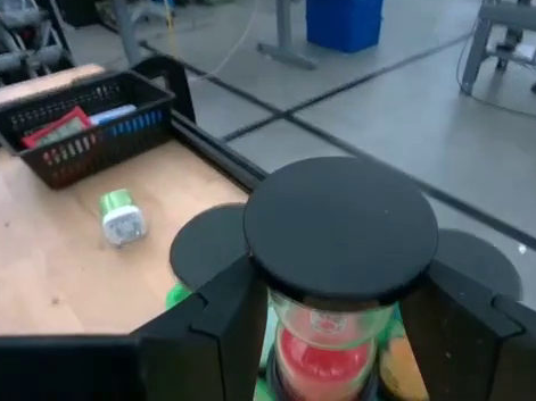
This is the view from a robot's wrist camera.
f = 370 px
From where this photo was taken, how far away is the black bin?
(A) 19.3 centimeters
(B) 34.6 centimeters
B
Looking at the picture, what's the actual width of the black bin?
(A) 7.8 centimeters
(B) 4.0 centimeters
(C) 30.2 centimeters
(D) 15.4 centimeters
D
